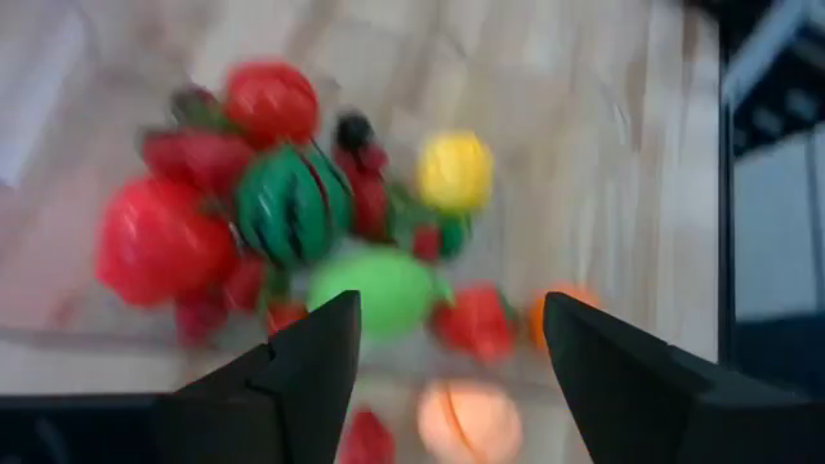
Query: Scanning sideways across the image, starting from which edge, right or left, would the red tomato at (x=164, y=244) turn up later?
Result: Right
Query: After rotating the image 180 degrees, is the strawberry at (x=196, y=156) on the left or right of the yellow lemon?
Result: Right
Query: Were the strawberry at (x=196, y=156) exchanged with an item placed at the very middle of the picture, in which direction, left or right, would the strawberry at (x=196, y=156) be carried?
Result: Right
Query: When swapping the red tomato at (x=164, y=244) and the yellow lemon, which object travels toward the right of the frame: the yellow lemon or the red tomato at (x=164, y=244)?
Result: The red tomato
